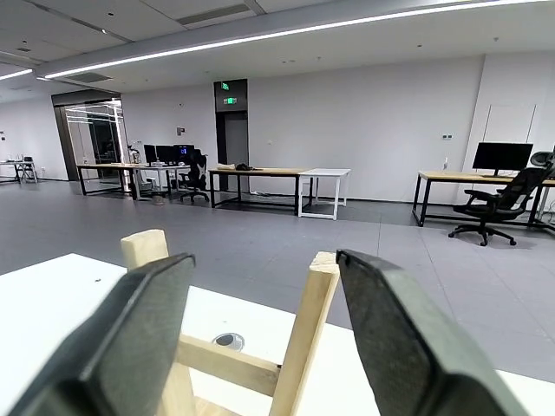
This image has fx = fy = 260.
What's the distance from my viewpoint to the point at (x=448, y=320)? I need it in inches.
2.4 inches
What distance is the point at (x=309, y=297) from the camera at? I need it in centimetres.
14.8 centimetres
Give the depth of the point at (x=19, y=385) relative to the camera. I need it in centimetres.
33.6 centimetres
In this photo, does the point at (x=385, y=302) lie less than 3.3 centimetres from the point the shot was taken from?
No
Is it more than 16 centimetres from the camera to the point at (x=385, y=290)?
No
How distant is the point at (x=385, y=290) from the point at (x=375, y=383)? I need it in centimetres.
2.6 centimetres
